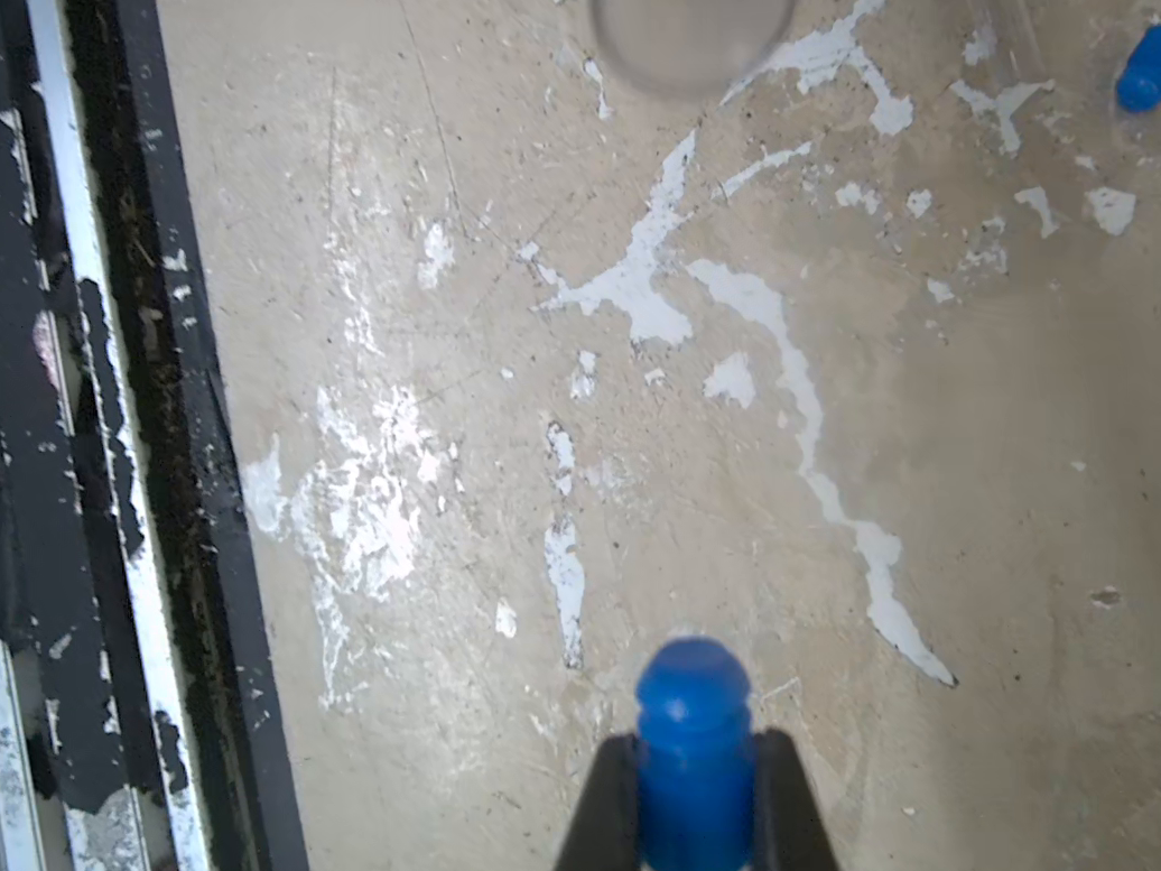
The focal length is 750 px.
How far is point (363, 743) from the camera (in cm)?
22.7
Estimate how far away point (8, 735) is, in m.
0.224
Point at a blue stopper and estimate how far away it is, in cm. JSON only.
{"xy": [698, 723], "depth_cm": 8.5}
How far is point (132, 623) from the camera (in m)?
0.227
